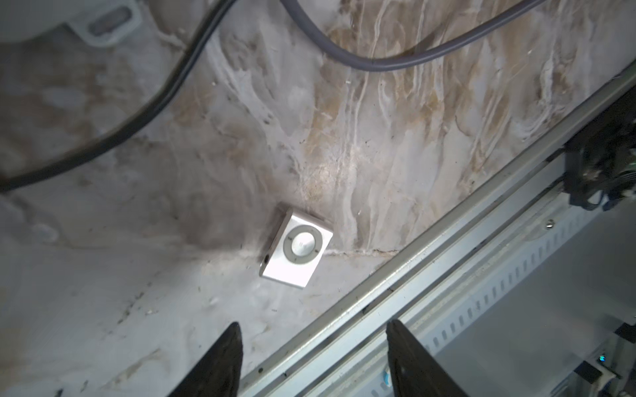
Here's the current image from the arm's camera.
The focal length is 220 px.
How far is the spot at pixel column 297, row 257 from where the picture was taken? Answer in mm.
135 mm
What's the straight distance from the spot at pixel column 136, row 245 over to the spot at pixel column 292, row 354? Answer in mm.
124 mm
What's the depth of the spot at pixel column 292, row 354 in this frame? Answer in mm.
165 mm
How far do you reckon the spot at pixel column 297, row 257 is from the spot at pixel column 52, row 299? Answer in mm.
117 mm
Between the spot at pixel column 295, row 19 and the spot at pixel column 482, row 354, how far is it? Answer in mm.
377 mm
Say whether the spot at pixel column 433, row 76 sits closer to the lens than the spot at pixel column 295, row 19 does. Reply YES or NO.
NO
